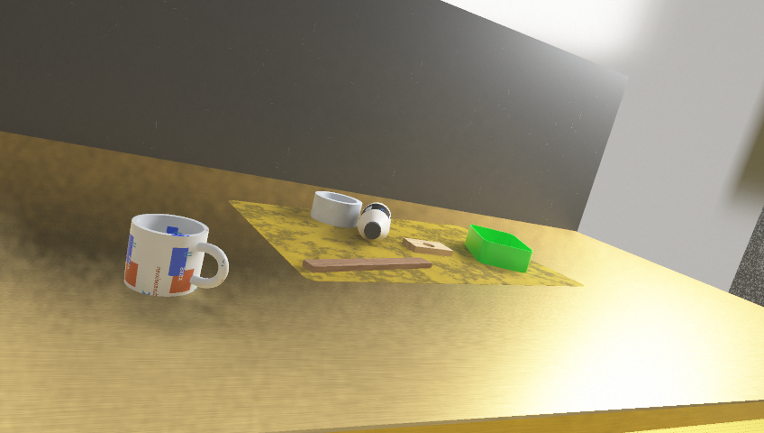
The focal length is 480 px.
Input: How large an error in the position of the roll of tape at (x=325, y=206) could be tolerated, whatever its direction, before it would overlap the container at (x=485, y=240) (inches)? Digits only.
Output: 9.7
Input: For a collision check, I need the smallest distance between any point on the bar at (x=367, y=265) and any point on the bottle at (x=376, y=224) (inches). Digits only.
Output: 2.7
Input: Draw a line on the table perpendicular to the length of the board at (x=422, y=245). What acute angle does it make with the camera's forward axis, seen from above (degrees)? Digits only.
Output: 25
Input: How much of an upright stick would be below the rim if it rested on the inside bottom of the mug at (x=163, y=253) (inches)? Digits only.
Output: 2.4
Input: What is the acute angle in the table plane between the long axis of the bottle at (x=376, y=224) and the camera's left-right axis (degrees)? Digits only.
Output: 88
